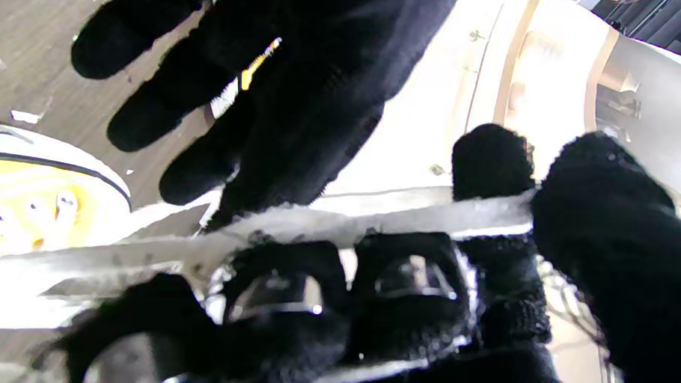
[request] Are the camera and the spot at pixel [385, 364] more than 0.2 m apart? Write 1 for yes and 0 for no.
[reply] 0
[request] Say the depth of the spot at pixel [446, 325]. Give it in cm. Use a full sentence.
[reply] The depth of the spot at pixel [446, 325] is 6.9 cm.
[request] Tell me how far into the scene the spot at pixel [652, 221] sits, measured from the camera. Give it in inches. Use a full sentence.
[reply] The range from the camera to the spot at pixel [652, 221] is 2.2 in.
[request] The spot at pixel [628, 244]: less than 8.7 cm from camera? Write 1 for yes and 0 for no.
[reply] 1
